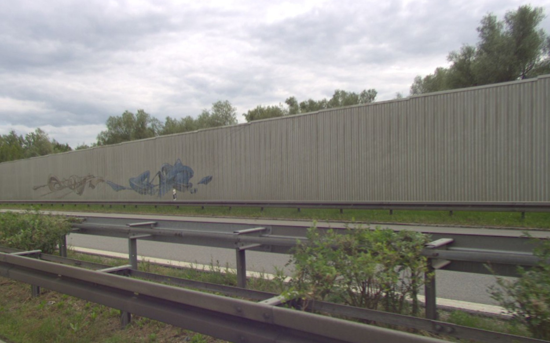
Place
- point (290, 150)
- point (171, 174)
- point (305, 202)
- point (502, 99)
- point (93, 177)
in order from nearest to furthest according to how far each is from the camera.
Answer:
point (502, 99) → point (305, 202) → point (290, 150) → point (171, 174) → point (93, 177)

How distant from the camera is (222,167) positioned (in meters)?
23.4

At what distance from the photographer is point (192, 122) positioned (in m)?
59.7

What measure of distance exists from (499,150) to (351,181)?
5.46m

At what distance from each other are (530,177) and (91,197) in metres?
28.2

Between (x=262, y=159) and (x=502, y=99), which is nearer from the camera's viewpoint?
(x=502, y=99)

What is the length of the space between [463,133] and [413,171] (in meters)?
2.15

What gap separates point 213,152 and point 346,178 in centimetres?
815

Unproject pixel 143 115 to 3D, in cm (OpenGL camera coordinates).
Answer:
(-1818, 753, -5955)

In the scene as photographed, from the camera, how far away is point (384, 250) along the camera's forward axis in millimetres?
3387

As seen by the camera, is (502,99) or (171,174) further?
(171,174)

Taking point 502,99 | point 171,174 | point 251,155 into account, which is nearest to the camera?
point 502,99

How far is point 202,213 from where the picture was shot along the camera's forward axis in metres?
21.5

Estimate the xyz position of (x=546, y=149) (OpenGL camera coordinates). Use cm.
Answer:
(848, 64, -1478)

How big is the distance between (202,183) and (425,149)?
40.2ft

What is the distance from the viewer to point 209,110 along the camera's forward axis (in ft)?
179

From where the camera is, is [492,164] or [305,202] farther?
[305,202]

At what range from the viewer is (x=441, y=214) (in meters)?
15.2

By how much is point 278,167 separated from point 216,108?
115ft

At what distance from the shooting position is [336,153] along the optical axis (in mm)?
19174

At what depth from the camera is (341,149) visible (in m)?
19.0

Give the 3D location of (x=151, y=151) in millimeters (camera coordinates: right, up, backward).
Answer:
(-7891, 1257, -27407)

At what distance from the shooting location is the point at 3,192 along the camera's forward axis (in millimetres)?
44349
